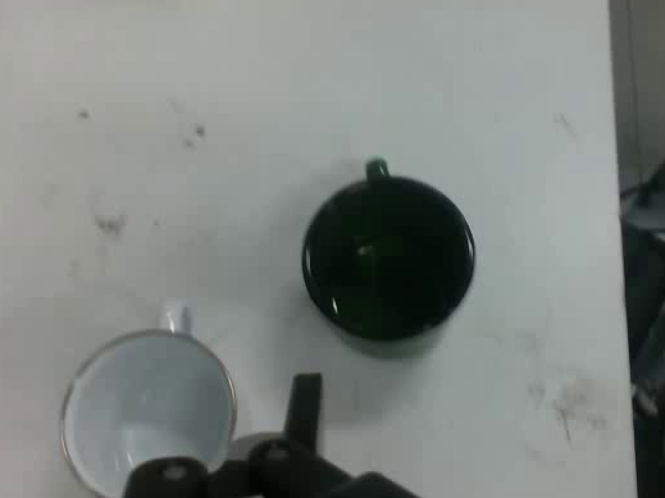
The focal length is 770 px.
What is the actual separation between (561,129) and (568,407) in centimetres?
18.3

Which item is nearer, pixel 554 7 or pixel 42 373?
pixel 42 373

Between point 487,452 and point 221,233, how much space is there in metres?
0.212

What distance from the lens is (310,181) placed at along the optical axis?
1.666 ft

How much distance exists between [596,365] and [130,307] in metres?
0.285

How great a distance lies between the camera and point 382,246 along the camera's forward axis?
1.577 ft

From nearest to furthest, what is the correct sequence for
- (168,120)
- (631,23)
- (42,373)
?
(42,373)
(168,120)
(631,23)

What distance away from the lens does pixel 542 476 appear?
0.435 m

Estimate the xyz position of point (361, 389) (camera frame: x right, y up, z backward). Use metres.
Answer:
(0.018, -0.084, -0.459)

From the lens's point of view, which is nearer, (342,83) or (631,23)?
(342,83)

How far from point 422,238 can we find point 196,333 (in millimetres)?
150

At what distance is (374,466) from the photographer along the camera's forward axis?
1.455 ft

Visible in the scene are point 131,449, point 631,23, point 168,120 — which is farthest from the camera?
point 631,23

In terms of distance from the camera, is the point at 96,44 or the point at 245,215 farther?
the point at 96,44

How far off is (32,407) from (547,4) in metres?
0.430

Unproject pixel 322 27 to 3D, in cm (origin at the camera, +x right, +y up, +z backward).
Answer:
(-0.7, 15.6, -54.7)

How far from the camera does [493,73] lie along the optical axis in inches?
20.74

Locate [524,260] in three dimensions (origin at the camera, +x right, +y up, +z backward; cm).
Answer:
(12.0, -0.7, -48.0)

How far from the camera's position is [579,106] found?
51.5cm

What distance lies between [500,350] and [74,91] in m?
0.334

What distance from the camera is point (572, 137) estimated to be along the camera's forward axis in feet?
1.664

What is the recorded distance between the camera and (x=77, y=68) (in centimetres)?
54.8

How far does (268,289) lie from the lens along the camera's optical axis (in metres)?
0.484
